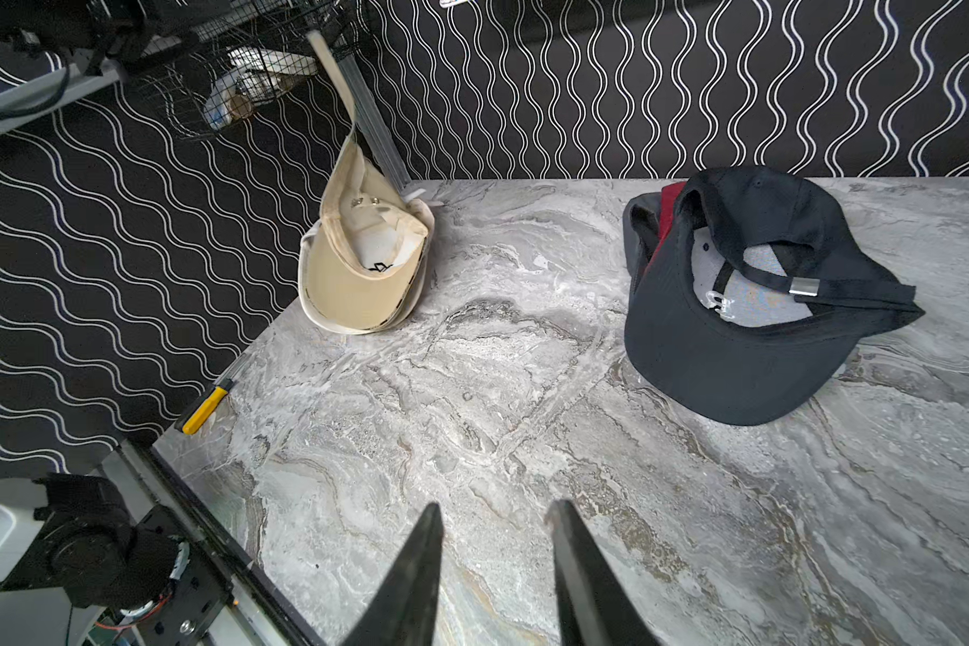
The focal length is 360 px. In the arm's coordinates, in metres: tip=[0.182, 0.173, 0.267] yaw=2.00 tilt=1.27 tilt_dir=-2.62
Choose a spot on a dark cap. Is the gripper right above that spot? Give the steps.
Dark cap: at (727, 335)
Going straight down, the gripper lands at: (600, 643)
Gap right in the image ≈ 0.160 m
Gap up in the image ≈ 0.204 m
Image right, in the arm's axes = (cos(yaw), sin(yaw)) = (cos(2.00), sin(2.00)) = (-0.416, 0.909)
Image up, in the arm's axes = (-sin(yaw), cos(yaw)) = (-0.909, -0.416)
Move = gap right × image right + gap up × image up = 0.160 × (-0.416, 0.909) + 0.204 × (-0.909, -0.416) = (-0.252, 0.061) m
Target = tip + move = (0.182, 0.173) + (-0.252, 0.061) = (-0.070, 0.234) m
Length of the move = √((-0.252)² + 0.061²) = 0.259 m
Lined up (within 0.02 m)? 0.259 ≥ 0.02, so no
